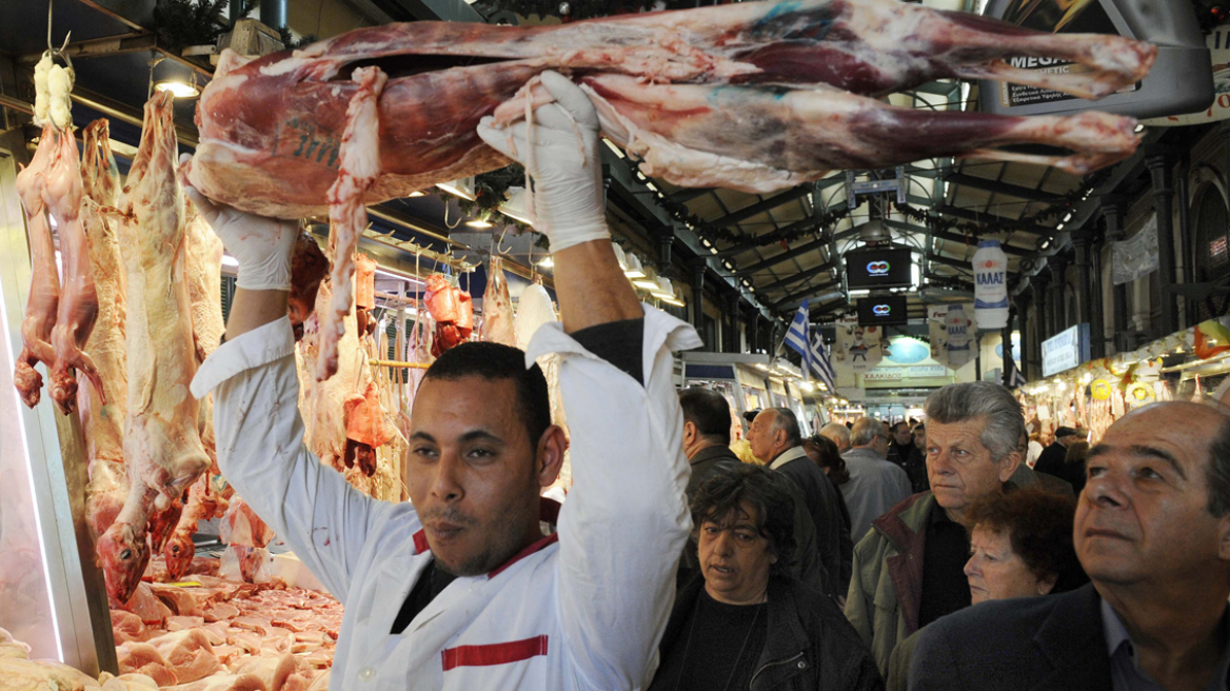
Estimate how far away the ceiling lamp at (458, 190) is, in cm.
466.4
